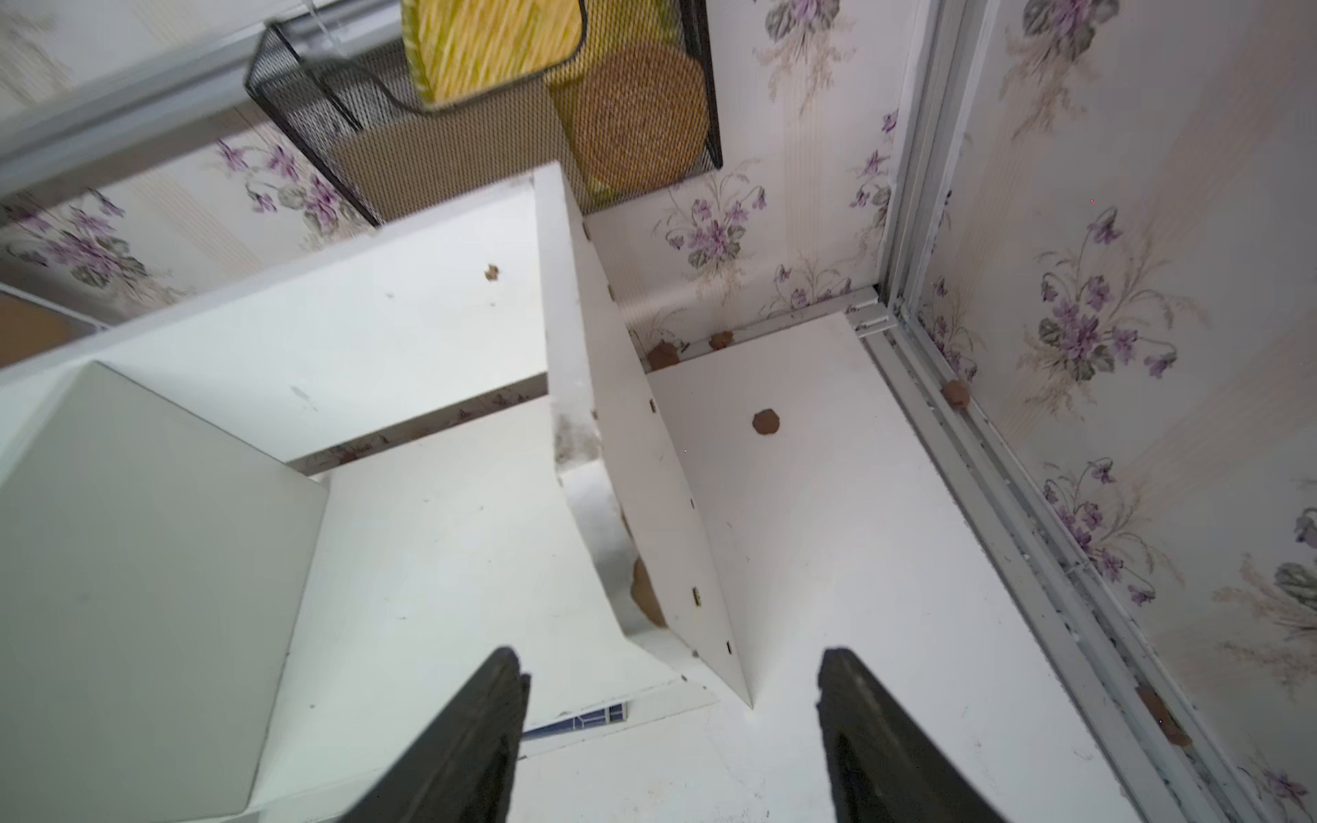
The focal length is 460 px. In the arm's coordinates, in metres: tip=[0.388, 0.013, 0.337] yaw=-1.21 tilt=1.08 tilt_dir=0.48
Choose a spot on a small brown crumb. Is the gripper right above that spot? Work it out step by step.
Small brown crumb: at (765, 421)
Going straight down, the gripper lands at: (756, 730)
Gap right in the picture ≈ 0.039 m
Gap up in the picture ≈ 0.267 m
Picture right, in the arm's axes = (cos(yaw), sin(yaw)) = (cos(-1.21), sin(-1.21)) = (0.353, -0.936)
Picture up, in the arm's axes = (-sin(yaw), cos(yaw)) = (0.936, 0.353)
Move = gap right · picture right + gap up · picture up = 0.039 · (0.353, -0.936) + 0.267 · (0.936, 0.353) = (0.264, 0.058) m
Target = tip + move = (0.388, 0.013) + (0.264, 0.058) = (0.652, 0.071) m
Distance to move = √(0.264² + 0.058²) = 0.270 m
Lined up (within 0.02 m)? 0.270 ≥ 0.02, so no
